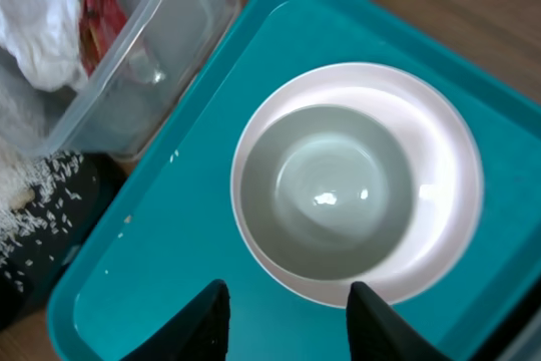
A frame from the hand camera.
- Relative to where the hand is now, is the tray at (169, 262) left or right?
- left
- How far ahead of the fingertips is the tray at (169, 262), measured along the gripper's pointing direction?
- ~6.5 in
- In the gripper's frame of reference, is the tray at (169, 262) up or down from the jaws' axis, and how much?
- down by 4.8 in
